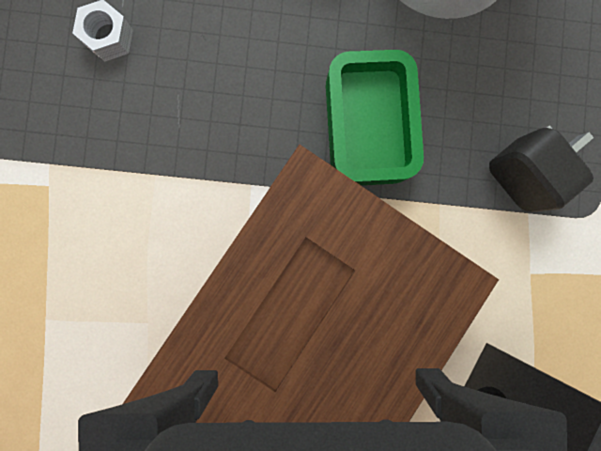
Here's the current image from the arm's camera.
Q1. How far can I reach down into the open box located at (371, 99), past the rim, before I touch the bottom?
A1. 0.012 metres

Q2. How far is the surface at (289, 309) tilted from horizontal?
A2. 0°

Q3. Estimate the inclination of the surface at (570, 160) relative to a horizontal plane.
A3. 0°

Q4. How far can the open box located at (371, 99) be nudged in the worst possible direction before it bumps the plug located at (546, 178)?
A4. 0.045 metres

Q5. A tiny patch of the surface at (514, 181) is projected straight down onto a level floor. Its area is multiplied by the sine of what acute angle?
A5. 0°

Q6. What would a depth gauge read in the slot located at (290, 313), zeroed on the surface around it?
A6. 0.003 metres

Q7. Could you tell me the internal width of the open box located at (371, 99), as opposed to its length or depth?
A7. 0.037 metres

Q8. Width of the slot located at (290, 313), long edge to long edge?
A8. 0.029 metres

